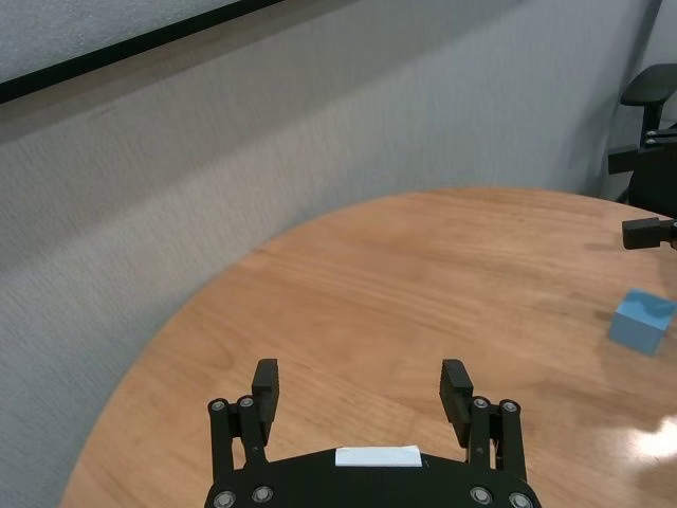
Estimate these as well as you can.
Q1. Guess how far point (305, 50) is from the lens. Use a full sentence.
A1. The depth of point (305, 50) is 44.9 centimetres.

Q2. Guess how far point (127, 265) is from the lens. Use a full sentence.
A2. The depth of point (127, 265) is 40.6 centimetres.

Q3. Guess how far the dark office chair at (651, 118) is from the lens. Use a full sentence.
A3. The depth of the dark office chair at (651, 118) is 100.4 centimetres.

